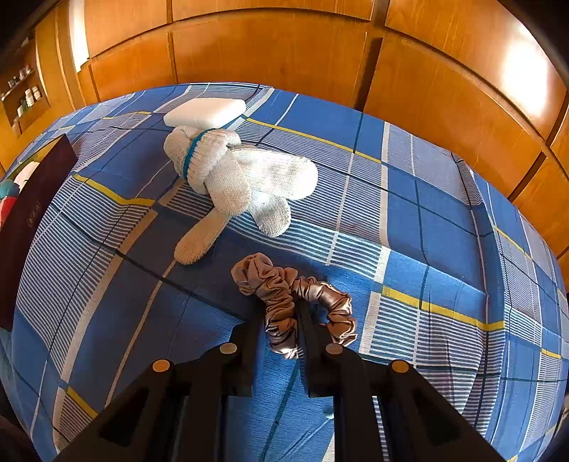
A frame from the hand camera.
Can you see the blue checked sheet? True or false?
true
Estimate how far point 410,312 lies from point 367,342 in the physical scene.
4.0 cm
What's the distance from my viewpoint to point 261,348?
8.7 cm
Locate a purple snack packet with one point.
I can't see the purple snack packet here.
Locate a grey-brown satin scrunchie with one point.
285,302
